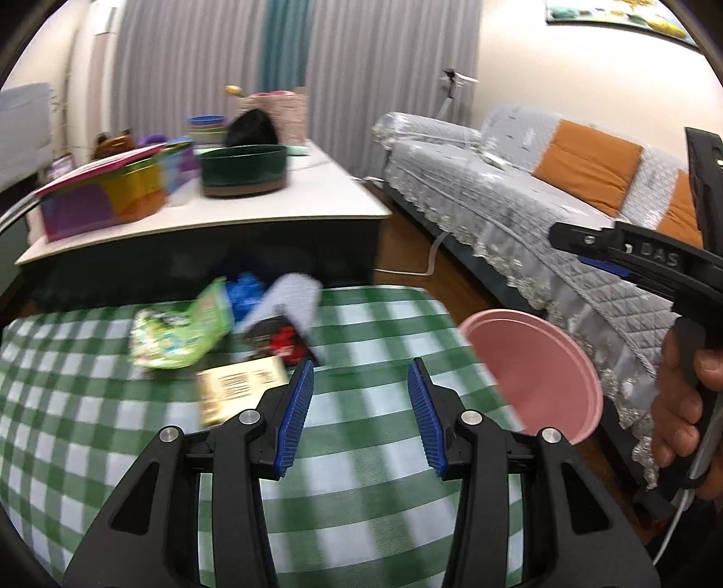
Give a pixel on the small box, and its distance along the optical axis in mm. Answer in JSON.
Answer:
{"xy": [240, 389], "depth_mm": 190}

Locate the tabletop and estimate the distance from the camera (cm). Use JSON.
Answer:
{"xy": [371, 489], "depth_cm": 16.3}

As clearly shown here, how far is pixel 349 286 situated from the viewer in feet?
1.177

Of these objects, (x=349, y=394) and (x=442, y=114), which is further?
(x=442, y=114)

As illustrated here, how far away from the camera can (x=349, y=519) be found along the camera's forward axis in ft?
0.466

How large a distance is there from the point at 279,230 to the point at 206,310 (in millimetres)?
116

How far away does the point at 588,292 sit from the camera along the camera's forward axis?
1.590 ft

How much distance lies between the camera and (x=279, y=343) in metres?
0.232

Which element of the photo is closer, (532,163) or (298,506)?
(298,506)

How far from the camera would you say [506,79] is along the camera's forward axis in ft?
4.457

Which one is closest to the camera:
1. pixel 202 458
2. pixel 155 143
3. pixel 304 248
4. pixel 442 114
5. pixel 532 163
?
pixel 202 458

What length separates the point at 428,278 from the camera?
3.235 ft

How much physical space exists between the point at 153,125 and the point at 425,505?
245.7cm

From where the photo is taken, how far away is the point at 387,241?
3.961 feet

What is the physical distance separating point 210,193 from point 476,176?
847mm

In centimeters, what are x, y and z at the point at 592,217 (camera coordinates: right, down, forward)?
(68.9, -23.2, 59.3)

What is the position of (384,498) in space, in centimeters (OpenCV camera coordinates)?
(1.6, 14.3, 15.8)

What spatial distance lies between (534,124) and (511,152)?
0.254 meters

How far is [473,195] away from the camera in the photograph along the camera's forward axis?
87.0cm
